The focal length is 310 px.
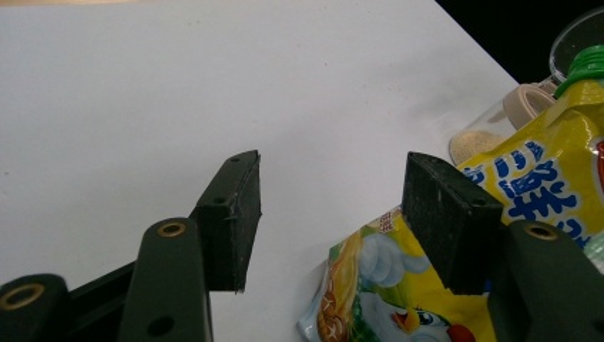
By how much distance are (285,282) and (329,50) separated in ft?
0.906

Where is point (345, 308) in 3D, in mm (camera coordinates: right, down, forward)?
(21, 67, 152)

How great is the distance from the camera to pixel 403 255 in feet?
0.420

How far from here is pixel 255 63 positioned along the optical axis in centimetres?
30.7

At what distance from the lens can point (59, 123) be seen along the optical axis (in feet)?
0.660

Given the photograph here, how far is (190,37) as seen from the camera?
0.949 ft

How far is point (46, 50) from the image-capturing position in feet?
0.737

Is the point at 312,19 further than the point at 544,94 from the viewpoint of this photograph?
Yes

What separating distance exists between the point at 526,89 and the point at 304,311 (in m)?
0.301

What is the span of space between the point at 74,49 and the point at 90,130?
0.077 m

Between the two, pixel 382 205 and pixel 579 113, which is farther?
pixel 382 205

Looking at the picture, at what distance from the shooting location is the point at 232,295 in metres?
0.190

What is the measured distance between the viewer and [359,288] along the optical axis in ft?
0.474

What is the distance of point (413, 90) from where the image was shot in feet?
1.308

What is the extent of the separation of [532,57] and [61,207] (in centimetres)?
79.9

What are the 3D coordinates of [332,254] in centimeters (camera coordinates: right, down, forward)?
(1.8, 5.0, 18.7)

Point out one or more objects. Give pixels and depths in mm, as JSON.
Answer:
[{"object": "pouch", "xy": [542, 207], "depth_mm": 109}]

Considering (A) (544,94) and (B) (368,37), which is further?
(B) (368,37)
